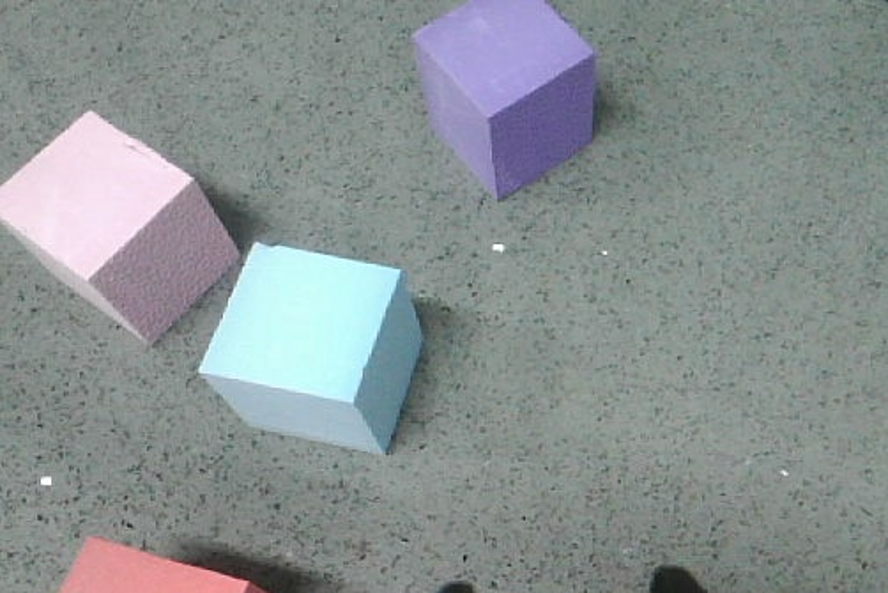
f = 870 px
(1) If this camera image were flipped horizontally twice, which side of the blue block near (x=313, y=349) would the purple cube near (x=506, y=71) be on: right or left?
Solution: Right.
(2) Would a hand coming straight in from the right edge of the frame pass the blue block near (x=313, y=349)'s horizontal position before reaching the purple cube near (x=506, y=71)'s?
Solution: No.
